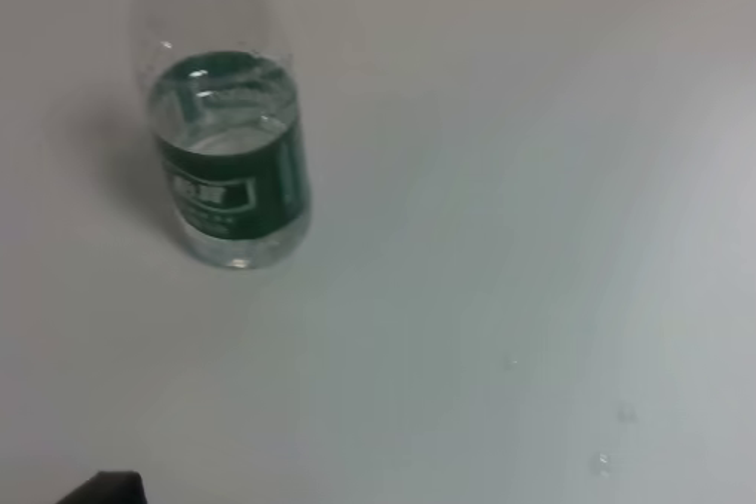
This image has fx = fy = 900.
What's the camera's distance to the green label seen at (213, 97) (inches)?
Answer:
It's roughly 13.5 in from the lens.
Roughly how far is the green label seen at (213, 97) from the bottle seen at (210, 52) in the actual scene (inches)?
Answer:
0.6 in
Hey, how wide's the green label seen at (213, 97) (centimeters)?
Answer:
Maybe 5.5 cm.
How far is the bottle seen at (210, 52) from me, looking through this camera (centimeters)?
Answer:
It's 33.6 cm away.
